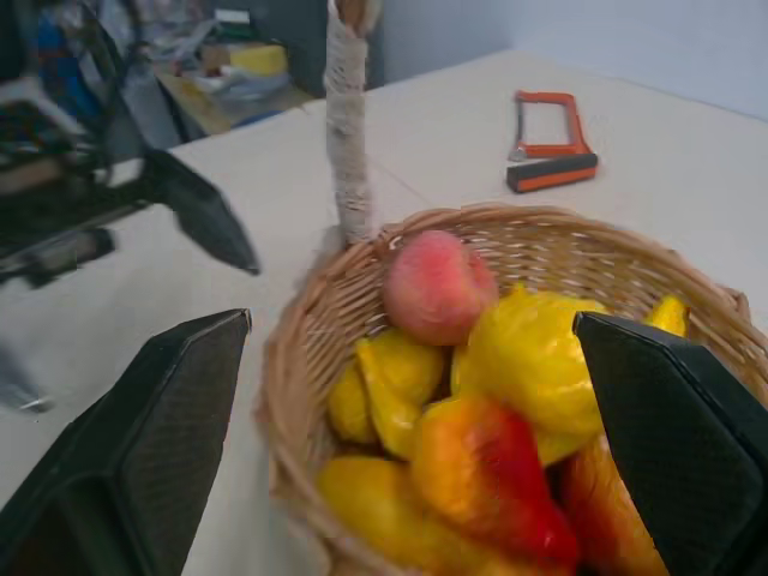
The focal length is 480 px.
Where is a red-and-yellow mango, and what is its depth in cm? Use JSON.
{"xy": [481, 463], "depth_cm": 16.4}
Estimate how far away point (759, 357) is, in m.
0.19
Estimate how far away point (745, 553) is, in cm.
6.0
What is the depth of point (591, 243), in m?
0.25
